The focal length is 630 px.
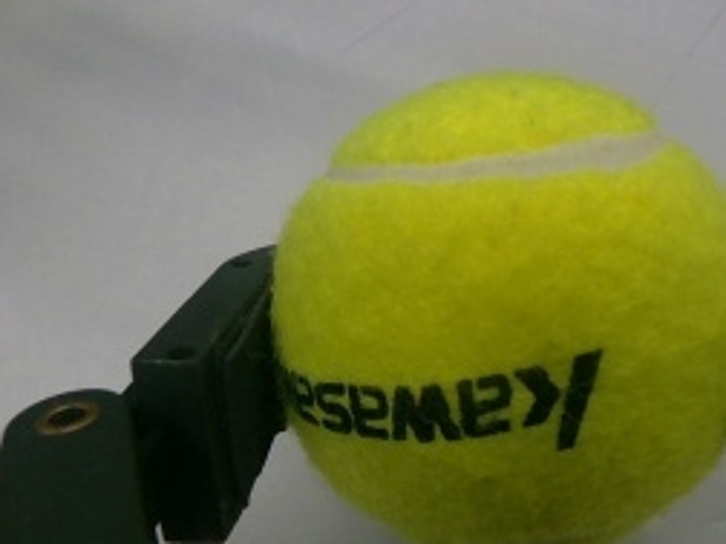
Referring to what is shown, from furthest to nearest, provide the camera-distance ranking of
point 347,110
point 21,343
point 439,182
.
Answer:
1. point 347,110
2. point 21,343
3. point 439,182

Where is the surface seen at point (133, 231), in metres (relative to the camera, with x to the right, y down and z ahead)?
(-0.067, -0.012, 0.196)

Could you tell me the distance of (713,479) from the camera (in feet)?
0.405

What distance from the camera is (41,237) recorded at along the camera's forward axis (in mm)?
199

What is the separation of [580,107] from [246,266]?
0.169ft

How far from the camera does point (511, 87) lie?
0.060 meters

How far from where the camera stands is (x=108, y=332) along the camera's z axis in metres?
0.171

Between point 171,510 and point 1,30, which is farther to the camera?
point 1,30

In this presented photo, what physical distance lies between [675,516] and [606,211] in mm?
98

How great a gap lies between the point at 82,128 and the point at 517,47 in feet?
0.540

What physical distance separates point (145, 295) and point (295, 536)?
8.1cm

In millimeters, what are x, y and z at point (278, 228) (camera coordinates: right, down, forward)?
(-24, -13, 189)

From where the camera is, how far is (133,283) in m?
0.181

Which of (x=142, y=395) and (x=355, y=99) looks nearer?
(x=142, y=395)

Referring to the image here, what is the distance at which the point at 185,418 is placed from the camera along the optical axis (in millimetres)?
67

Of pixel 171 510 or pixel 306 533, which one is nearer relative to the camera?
pixel 171 510

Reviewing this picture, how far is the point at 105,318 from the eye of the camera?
0.570ft

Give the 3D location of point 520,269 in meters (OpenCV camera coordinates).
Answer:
(0.013, 0.000, 0.050)

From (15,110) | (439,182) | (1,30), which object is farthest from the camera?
(1,30)

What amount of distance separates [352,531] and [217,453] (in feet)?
0.229

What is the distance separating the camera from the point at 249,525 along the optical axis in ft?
0.432

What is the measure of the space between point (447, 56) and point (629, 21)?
0.081 metres

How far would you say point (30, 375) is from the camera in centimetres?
16.4
